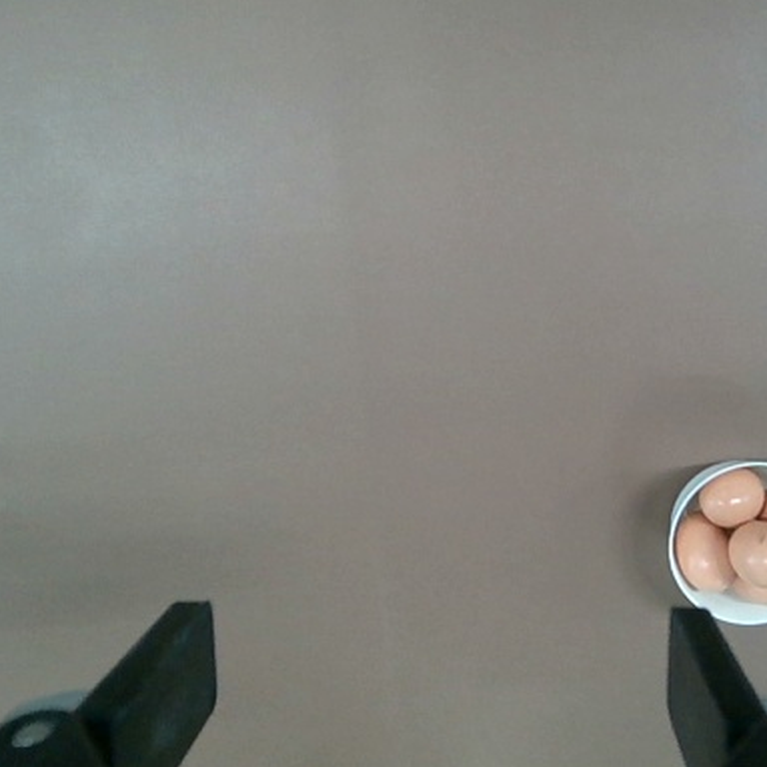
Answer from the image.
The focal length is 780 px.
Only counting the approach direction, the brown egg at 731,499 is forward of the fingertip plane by 36 centimetres.
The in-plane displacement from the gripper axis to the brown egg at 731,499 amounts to 17 centimetres to the right and 9 centimetres down.
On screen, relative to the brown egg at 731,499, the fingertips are lower.
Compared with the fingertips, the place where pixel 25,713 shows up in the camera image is lower.
